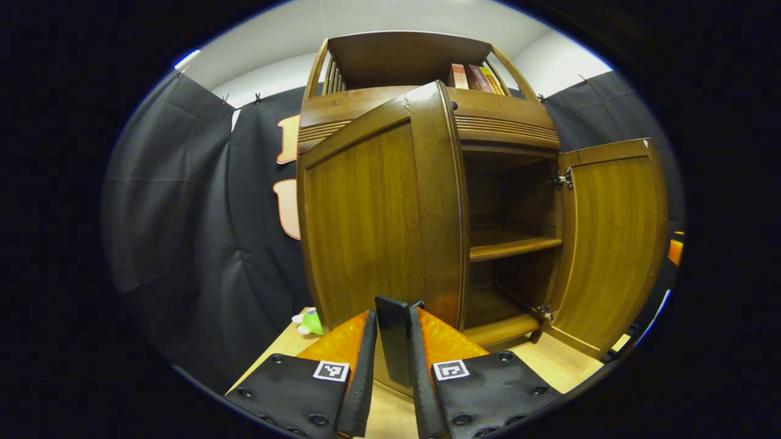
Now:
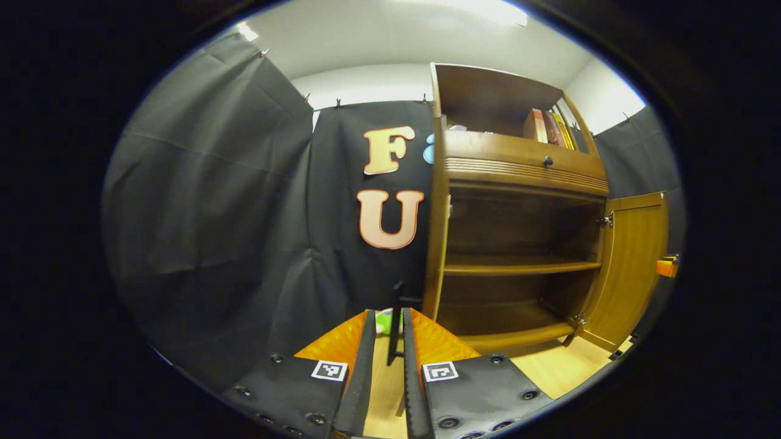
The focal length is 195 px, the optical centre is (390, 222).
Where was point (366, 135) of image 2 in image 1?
[280, 124]
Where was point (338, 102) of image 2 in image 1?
[257, 97]
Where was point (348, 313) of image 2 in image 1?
[296, 312]
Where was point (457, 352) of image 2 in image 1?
on the gripper
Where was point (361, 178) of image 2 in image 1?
[276, 169]
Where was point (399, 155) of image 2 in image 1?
hidden
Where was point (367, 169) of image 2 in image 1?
[279, 159]
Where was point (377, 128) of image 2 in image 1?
[290, 115]
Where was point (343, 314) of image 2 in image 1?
[291, 314]
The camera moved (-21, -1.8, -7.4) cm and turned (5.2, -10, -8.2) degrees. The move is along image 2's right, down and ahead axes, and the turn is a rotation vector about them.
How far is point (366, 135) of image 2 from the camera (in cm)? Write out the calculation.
In image 1: (280, 124)
Lens distortion: too large to triangulate
Estimated depth ≈ 97.0 cm
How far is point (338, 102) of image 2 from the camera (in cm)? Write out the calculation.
In image 1: (257, 97)
Lens distortion: too large to triangulate
Estimated depth ≈ 102.3 cm
